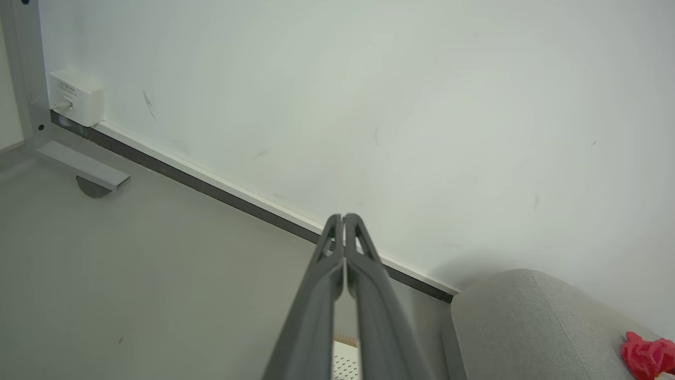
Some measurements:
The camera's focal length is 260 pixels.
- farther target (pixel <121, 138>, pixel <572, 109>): pixel <121, 138>
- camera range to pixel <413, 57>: 44.6 cm
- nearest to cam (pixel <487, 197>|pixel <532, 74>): pixel <532, 74>
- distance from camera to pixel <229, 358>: 43.2 cm
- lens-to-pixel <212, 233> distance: 59.0 cm
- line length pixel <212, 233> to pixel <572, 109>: 78.3 cm
